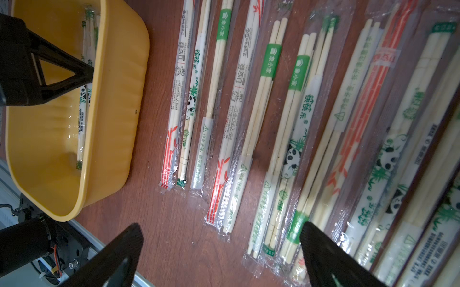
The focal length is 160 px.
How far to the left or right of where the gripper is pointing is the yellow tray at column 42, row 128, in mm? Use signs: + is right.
-264

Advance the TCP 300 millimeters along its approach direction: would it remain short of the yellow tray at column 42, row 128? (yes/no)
no

